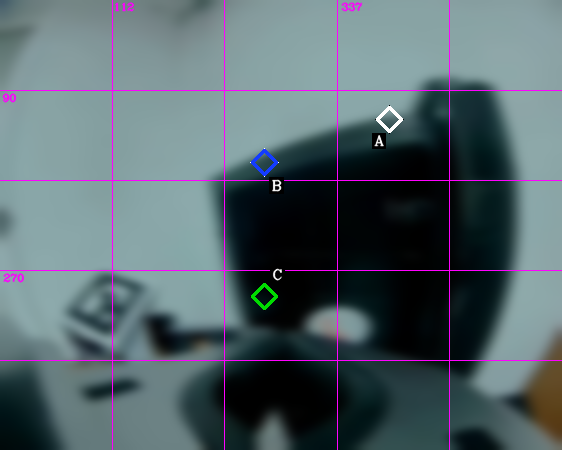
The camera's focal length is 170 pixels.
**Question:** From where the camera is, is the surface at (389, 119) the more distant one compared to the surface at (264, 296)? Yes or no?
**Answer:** no

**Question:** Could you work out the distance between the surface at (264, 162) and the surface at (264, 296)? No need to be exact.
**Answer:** approximately 29 centimeters

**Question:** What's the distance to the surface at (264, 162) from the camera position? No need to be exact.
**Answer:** approximately 25 centimeters

